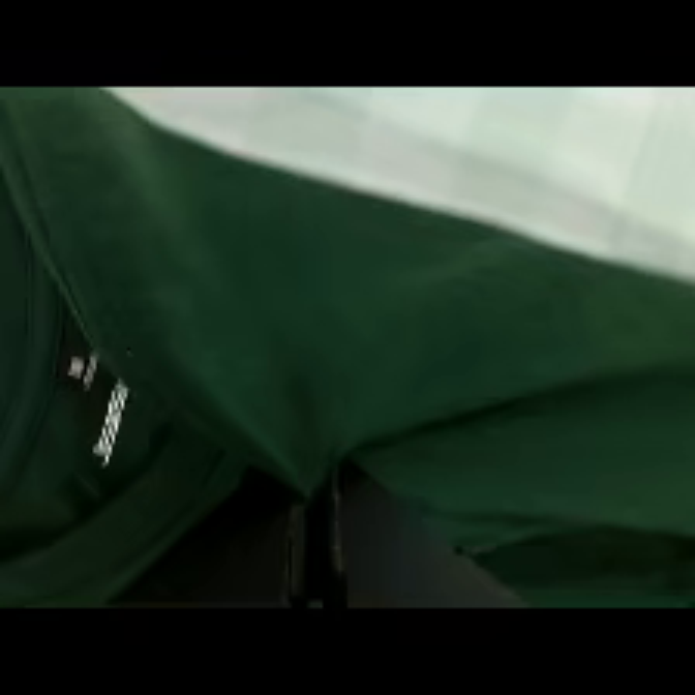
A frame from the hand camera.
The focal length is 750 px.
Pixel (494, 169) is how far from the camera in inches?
10.4

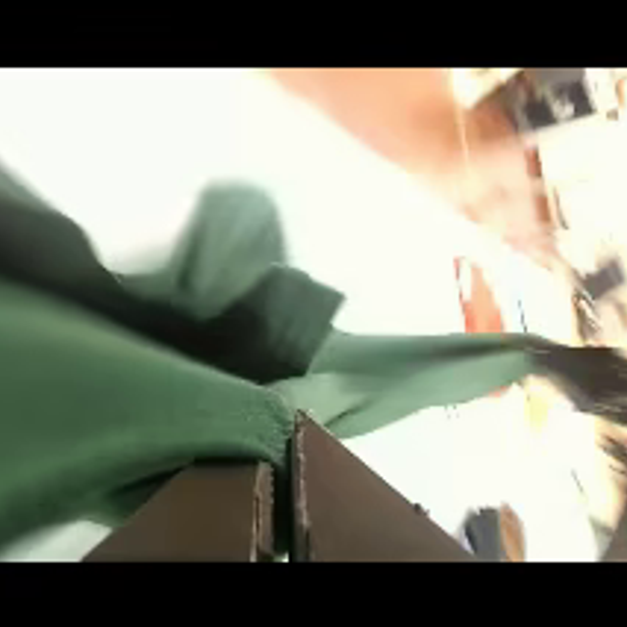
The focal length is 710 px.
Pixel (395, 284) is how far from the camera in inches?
40.3

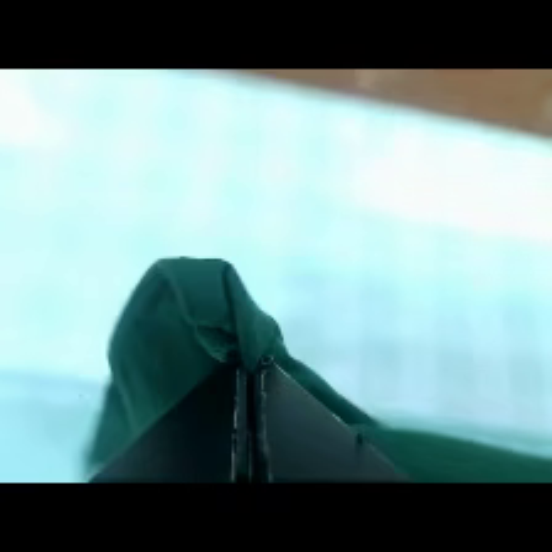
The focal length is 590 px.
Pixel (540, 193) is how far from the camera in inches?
26.9

